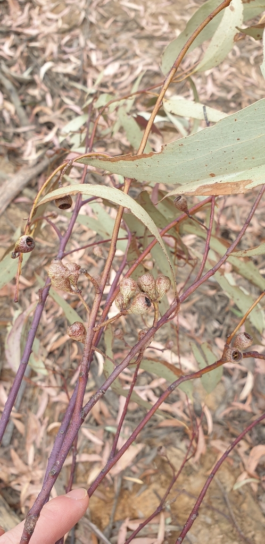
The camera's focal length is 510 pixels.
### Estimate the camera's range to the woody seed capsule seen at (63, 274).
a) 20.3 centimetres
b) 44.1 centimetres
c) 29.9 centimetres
a

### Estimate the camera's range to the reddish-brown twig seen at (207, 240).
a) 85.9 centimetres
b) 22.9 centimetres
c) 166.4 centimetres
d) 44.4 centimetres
b

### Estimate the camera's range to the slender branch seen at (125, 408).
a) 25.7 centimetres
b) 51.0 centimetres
a

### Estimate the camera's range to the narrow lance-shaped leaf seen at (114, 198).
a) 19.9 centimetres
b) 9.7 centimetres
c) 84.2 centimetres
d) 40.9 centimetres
a

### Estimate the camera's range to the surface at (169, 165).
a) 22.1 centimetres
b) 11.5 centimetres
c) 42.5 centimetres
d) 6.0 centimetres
a

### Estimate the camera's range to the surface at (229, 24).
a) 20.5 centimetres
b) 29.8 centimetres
b

